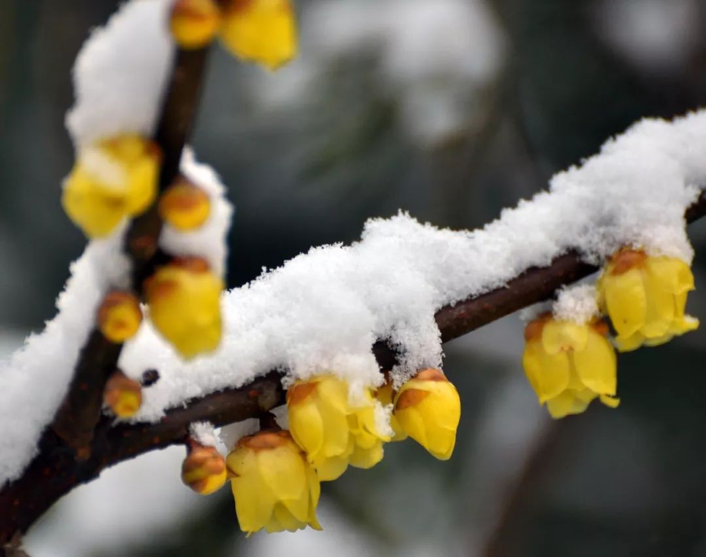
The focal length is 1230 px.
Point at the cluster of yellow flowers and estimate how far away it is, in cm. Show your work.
Pixel: (326, 445)
Opposite edges: (199, 492), (455, 390)
Size in the image = √((455 - 199)² + (492 - 390)²) = 276 px
True size ≈ 4.7 cm
Depth = focal length · true size / size in the image = 1230 · 4.7 / 276 = 20.9 cm
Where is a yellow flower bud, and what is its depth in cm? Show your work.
Pixel: (570, 364)
Opposite edges: (532, 321), (610, 407)
Size in the image = √((610 - 532)² + (407 - 321)²) = 116 px
True size ≈ 2.2 cm
Depth = focal length · true size / size in the image = 1230 · 2.2 / 116 = 23.3 cm
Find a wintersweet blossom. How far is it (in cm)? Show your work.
Pixel: (333, 425)
Opposite edges: (297, 381), (370, 467)
Size in the image = √((370 - 297)² + (467 - 381)²) = 113 px
True size ≈ 1.9 cm
Depth = focal length · true size / size in the image = 1230 · 1.9 / 113 = 20.7 cm
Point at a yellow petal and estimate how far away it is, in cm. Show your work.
Pixel: (625, 300)
Opposite edges: (623, 273), (629, 336)
Size in the image = √((629 - 623)² + (336 - 273)²) = 63 px
True size ≈ 1.2 cm
Depth = focal length · true size / size in the image = 1230 · 1.2 / 63 = 23.4 cm
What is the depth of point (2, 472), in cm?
20.3
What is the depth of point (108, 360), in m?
0.179
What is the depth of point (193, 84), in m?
0.154
